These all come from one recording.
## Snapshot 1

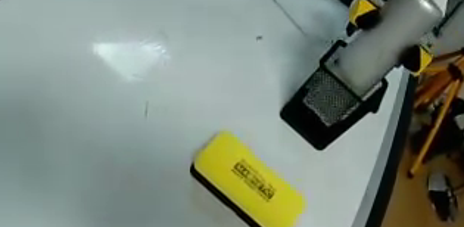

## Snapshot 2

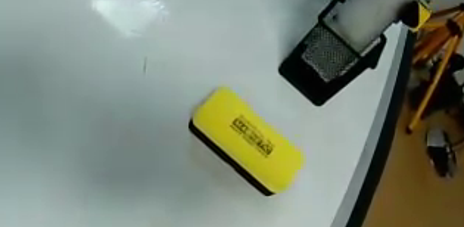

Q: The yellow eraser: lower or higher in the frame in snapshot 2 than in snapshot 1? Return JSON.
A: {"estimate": "higher"}
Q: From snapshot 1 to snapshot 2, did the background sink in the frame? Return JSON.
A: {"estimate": "no"}
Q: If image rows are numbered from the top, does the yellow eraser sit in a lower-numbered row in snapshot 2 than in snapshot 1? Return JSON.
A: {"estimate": "yes"}
